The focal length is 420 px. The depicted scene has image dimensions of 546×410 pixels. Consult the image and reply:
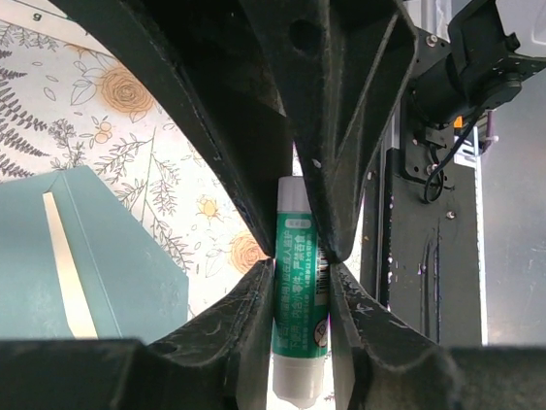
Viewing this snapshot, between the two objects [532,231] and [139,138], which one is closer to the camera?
[139,138]

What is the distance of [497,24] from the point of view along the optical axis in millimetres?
337

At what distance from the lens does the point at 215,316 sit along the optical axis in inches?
3.66

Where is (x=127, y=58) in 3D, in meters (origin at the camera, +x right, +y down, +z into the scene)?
(-0.038, -0.038, 0.113)

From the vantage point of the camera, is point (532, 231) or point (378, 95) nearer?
point (378, 95)

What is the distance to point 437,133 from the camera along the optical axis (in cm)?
45.4

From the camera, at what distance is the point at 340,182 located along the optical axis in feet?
0.41

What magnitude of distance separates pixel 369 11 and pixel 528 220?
0.48 metres

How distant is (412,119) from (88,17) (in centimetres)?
40.3

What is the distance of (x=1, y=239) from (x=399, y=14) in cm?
29.9

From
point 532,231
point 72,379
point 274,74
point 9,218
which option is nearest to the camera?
point 72,379

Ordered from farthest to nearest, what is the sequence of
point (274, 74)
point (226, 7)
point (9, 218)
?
1. point (9, 218)
2. point (226, 7)
3. point (274, 74)

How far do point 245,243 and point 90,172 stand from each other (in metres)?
0.13

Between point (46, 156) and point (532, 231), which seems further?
point (532, 231)

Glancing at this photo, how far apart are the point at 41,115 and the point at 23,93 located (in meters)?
0.02

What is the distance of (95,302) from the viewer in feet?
1.02

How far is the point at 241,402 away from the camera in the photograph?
0.243ft

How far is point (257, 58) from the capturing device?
0.14 meters

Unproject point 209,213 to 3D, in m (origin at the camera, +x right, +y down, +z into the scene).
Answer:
(-0.053, 0.007, 0.359)

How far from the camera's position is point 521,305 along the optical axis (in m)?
0.45

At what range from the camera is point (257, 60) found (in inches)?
5.51

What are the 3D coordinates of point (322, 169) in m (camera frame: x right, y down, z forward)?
(0.014, -0.010, 0.115)

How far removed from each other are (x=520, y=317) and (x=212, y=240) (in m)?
0.36
